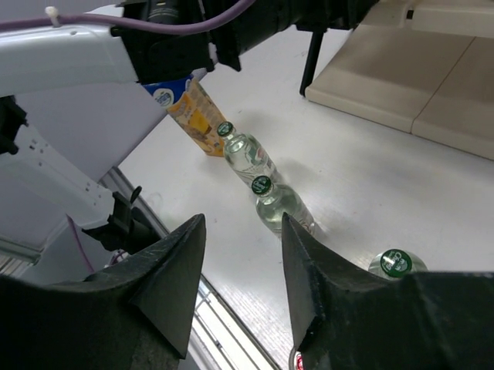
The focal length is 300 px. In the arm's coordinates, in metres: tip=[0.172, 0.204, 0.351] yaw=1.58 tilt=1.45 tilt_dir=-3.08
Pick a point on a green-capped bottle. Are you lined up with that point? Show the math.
Green-capped bottle: pixel (276, 198)
Spot straight below the gripper: (358, 318)
Offset right in the picture ≈ -0.058 m
Offset up in the picture ≈ 0.130 m
Picture right, in the arm's axes = (cos(yaw), sin(yaw)) = (cos(1.58), sin(1.58)) = (-0.009, 1.000)
Picture up, in the arm's axes = (-sin(yaw), cos(yaw)) = (-1.000, -0.009)
Move = offset right × picture right + offset up × picture up = -0.058 × (-0.009, 1.000) + 0.130 × (-1.000, -0.009) = (-0.129, -0.059) m
Target = tip + move = (0.172, 0.204) + (-0.129, -0.059) = (0.043, 0.145) m
Length of the move = √((-0.129)² + (-0.059)²) = 0.142 m
Lined up (within 0.02 m)? 0.142 ≥ 0.02, so no
